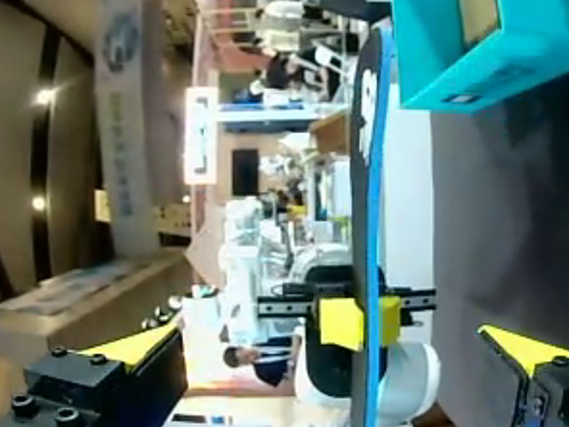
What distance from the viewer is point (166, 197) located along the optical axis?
682.1 cm

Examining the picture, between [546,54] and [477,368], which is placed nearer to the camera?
[546,54]

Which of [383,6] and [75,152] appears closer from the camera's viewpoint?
[383,6]

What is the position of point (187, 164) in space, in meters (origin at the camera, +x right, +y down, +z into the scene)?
(-1.613, -0.790, 6.532)

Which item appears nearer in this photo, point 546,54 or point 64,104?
point 546,54

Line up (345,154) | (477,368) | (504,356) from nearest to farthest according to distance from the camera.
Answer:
1. (504,356)
2. (477,368)
3. (345,154)

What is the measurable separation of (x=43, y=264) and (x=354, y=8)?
6.104 meters

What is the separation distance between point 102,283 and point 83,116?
2842 mm

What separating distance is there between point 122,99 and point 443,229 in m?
6.313

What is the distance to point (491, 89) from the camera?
19.29 inches

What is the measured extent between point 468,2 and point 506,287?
505 millimetres

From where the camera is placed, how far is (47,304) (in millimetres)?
5063

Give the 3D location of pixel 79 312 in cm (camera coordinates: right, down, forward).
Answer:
(-282.6, 137.7, 494.4)

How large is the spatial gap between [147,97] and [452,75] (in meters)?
6.550

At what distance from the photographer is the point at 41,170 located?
5.583 m

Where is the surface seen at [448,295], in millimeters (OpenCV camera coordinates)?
(348, 180, 805)

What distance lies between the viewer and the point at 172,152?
21.779ft

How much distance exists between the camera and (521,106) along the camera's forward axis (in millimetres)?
493

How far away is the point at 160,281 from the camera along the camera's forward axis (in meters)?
6.323

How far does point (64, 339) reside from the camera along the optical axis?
469.9 cm

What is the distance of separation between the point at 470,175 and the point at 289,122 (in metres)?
2.221

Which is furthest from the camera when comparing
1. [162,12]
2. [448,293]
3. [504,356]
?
[162,12]

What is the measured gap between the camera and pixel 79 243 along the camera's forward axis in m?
6.693
